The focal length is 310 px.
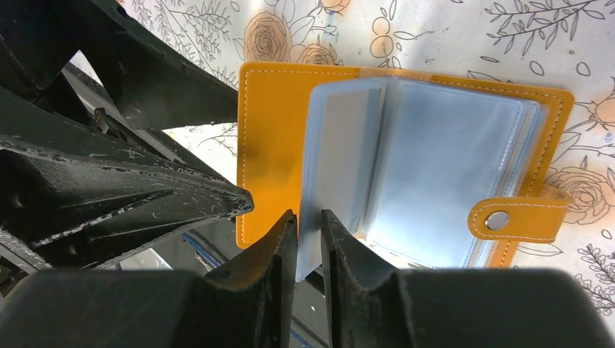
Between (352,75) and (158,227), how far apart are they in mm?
116

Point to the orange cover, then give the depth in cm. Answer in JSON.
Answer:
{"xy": [272, 130], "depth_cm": 16.2}

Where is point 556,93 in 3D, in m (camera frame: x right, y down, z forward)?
(0.103, -0.035, 0.130)

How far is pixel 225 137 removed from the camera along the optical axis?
0.822ft

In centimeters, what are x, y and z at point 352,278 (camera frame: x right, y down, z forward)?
(0.9, 2.2, 6.7)

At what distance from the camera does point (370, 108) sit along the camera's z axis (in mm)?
156

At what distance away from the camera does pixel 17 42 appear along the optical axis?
12.2 centimetres

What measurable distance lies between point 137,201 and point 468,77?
0.508ft

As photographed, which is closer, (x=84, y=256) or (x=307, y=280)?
(x=84, y=256)

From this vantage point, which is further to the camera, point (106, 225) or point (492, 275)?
point (106, 225)

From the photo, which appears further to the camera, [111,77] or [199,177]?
[111,77]

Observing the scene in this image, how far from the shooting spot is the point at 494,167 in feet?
0.48

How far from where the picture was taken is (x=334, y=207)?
156 mm

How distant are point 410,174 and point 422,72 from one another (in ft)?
0.17

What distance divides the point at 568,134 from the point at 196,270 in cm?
31.9

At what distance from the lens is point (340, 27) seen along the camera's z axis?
6.87 inches

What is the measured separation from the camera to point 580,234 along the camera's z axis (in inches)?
5.53

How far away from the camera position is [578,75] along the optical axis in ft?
0.41
